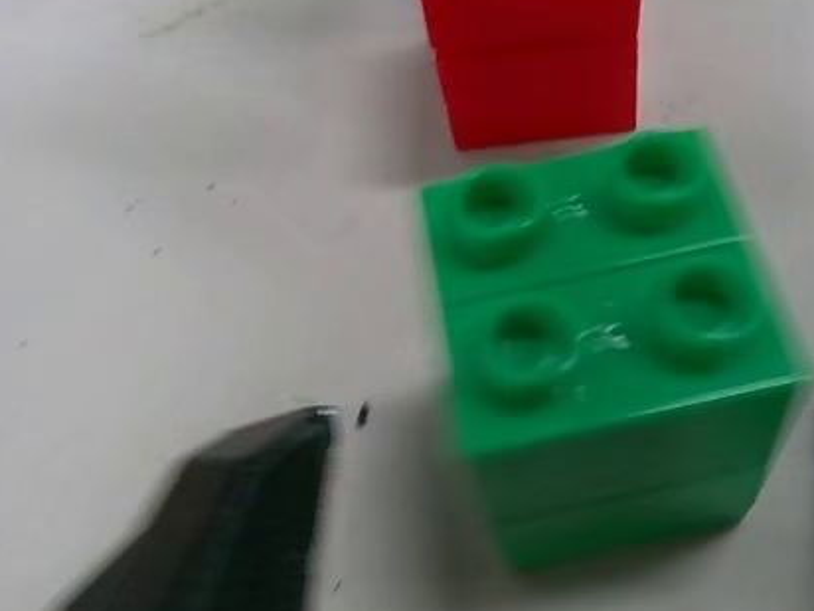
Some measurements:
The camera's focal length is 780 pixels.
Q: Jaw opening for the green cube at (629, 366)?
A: 0.033 metres.
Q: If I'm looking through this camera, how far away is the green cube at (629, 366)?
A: 0.075 metres.
